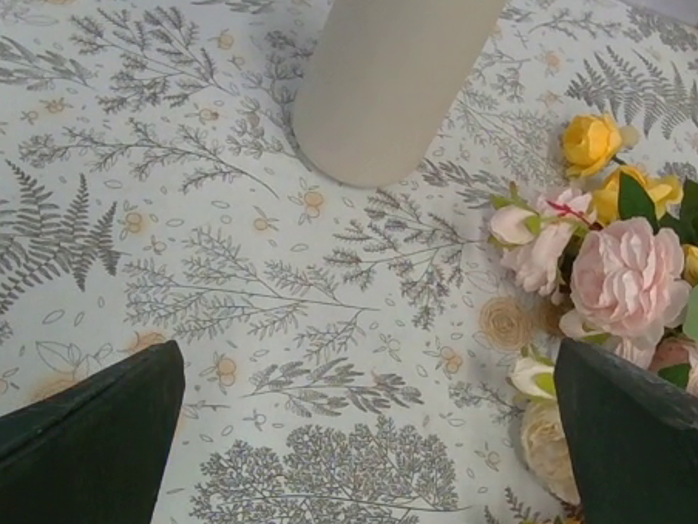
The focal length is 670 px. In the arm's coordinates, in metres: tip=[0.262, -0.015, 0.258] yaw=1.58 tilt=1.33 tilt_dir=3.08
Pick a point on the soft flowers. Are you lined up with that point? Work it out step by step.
Soft flowers: pixel (627, 282)
Spot straight below the gripper: (239, 495)
Offset right in the image ~ 0.201 m
Offset up in the image ~ 0.114 m
Image right, in the arm's axes = (cos(yaw), sin(yaw)) = (cos(1.58), sin(1.58)) = (-0.009, 1.000)
Image up, in the arm's axes = (-sin(yaw), cos(yaw)) = (-1.000, -0.009)
Move = offset right * image right + offset up * image up = 0.201 * (-0.009, 1.000) + 0.114 * (-1.000, -0.009) = (-0.116, 0.200) m
New position = tip + move = (0.262, -0.015) + (-0.116, 0.200) = (0.146, 0.185) m
Distance to move = sqrt((-0.116)**2 + 0.200**2) = 0.231 m
Lined up (within 0.02 m)? 0.231 >= 0.02, so no
